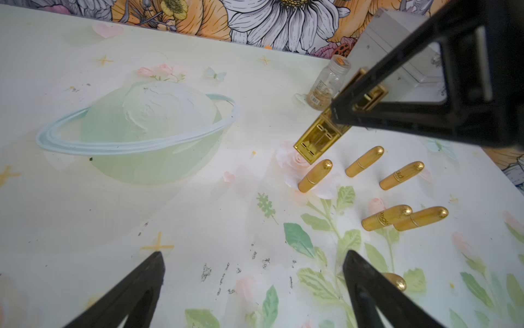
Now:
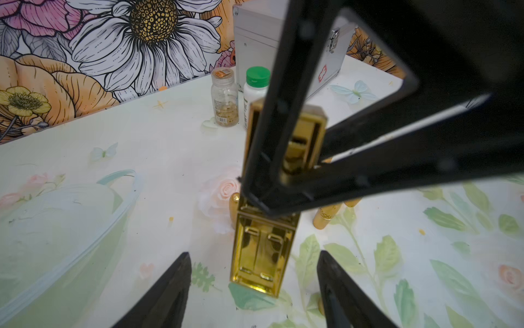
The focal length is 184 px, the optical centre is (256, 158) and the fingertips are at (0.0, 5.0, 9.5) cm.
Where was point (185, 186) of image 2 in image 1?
[270, 136]
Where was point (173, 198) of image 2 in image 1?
[258, 139]
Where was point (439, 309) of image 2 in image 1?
out of view
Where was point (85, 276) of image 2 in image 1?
[187, 155]
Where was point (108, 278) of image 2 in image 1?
[202, 166]
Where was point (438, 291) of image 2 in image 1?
out of view
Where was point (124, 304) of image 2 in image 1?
[209, 189]
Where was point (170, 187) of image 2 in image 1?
[258, 129]
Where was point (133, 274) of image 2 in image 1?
[219, 174]
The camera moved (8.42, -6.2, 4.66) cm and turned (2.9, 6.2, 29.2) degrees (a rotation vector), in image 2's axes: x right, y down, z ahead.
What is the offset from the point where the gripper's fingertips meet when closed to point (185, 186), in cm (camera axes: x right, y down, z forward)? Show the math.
Match in image 1: (270, 136)
Lens distortion: small
With the camera's turn undone = (270, 136) rotated by (-2.9, -6.2, -29.2) degrees = (241, 146)
Disparity in x = 241 - 185 = 56 px
Pixels from centre = 241 - 256 = -15 px
Depth = (focal length * move right - pixels from centre * move ahead) / disparity = (184 * 8.42 - (-15) * 4.66) / 56 = (1549.28 - (-69.9)) / 56 = 1619.18 / 56 = 28.9 cm
Right of the camera ≈ -11.1 cm
Down from the camera ≈ 4.1 cm
From the fingertips = (right, down, depth) - fingertips = (-11.1, 4.1, 28.9) - (0.0, 5.0, 9.5) = (-11.1, -0.9, 19.4) cm
Would closing now pinch that exact spot? no
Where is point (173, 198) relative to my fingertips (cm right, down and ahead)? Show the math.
Match in image 1: (258, 139)
Lens distortion: small
With the camera's turn undone = (258, 139) rotated by (-2.9, -6.2, -29.2) degrees = (232, 154)
Disparity in x = 232 - 173 = 59 px
Pixels from centre = 232 - 256 = -24 px
Depth = (focal length * move right - pixels from centre * move ahead) / disparity = (184 * 8.42 - (-24) * 4.66) / 59 = (1549.28 - (-111.84)) / 59 = 1661.12 / 59 = 28.2 cm
Right of the camera ≈ -12.7 cm
Down from the camera ≈ 5.7 cm
From the fingertips = (right, down, depth) - fingertips = (-12.7, 5.7, 28.2) - (0.0, 5.0, 9.5) = (-12.7, 0.7, 18.7) cm
Would closing now pinch that exact spot? no
